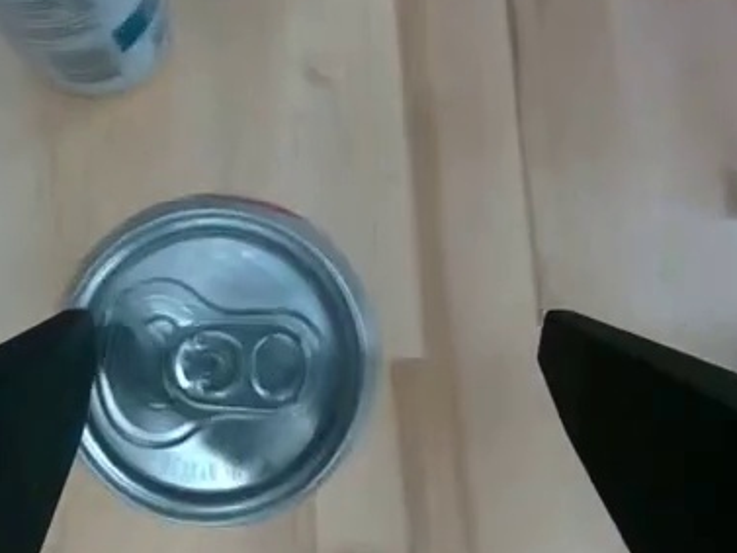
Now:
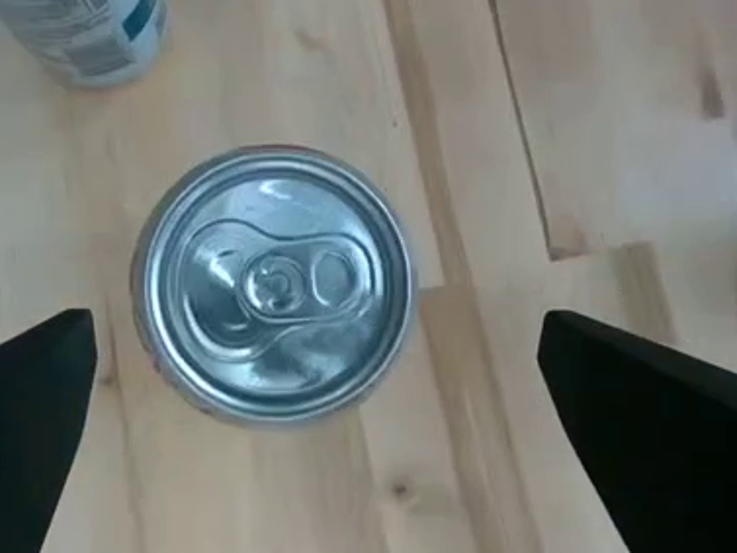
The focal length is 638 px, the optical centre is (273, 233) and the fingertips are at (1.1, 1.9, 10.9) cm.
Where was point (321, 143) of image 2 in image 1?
[312, 187]
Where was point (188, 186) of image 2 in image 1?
[128, 235]
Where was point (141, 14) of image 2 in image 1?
[135, 25]
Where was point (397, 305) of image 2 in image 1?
[347, 402]
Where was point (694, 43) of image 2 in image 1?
[725, 137]
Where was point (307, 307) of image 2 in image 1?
[241, 395]
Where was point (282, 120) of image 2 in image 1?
[277, 157]
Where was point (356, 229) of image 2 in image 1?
[310, 309]
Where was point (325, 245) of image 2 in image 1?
[271, 323]
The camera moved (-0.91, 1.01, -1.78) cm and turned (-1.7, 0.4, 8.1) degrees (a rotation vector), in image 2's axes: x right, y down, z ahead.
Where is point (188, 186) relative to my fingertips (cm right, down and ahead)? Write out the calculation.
In image 1: (128, 235)
Lens distortion: small
With the camera's turn undone = (128, 235) rotated by (1.7, -0.4, -8.1) degrees = (124, 237)
Shift in x = 124 - 188 = -64 px
Pixels from centre = 124 - 273 = -149 px
Depth = (focal length * move right - pixels from centre * move ahead) / shift = (638 * (-0.91) - (-149) * (-1.78)) / (-64) = (-580.58 - 265.22) / (-64) = -845.8 / (-64) = 13.2 cm
Right of the camera = (x - centre x) * depth / focal length = (188 - 273) * 13.2 / 638 = -1.8 cm
Down from the camera = (y - centre y) * depth / focal length = (186 - 233) * 13.2 / 638 = -1.0 cm
Offset = (right, down, depth) - fingertips = (-1.8, -1.0, 13.2) - (1.1, 1.9, 10.9) = (-2.9, -2.9, 2.3) cm
Would closing now pinch that exact spot? no
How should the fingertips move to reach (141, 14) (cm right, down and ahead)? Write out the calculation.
In image 1: (135, 25)
Lens distortion: small
With the camera's turn undone = (135, 25) rotated by (1.7, -0.4, -8.1) degrees = (99, 26)
Shift in x = 99 - 141 = -42 px
Pixels from centre = 99 - 273 = -174 px
Depth = (focal length * move right - pixels from centre * move ahead) / shift = (638 * (-0.91) - (-174) * (-1.78)) / (-42) = (-580.58 - 309.72) / (-42) = -890.3 / (-42) = 21.2 cm
Right of the camera = (x - centre x) * depth / focal length = (141 - 273) * 21.2 / 638 = -4.4 cm
Down from the camera = (y - centre y) * depth / focal length = (14 - 233) * 21.2 / 638 = -7.3 cm
Offset = (right, down, depth) - fingertips = (-4.4, -7.3, 21.2) - (1.1, 1.9, 10.9) = (-5.5, -9.2, 10.3) cm
Would closing now pinch that exact spot? no
